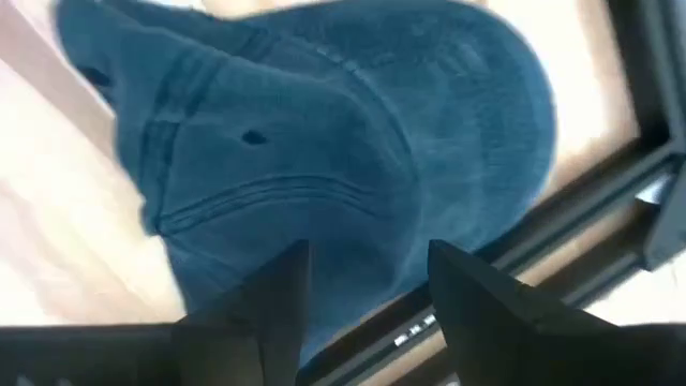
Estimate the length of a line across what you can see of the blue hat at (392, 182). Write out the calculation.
Actual span ~ 19.2 cm
Opposite edges: (135, 182), (542, 182)
Apparent span = 542 - 135 = 407 px
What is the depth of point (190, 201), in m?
0.15
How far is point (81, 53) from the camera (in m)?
0.12
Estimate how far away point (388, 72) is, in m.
0.14
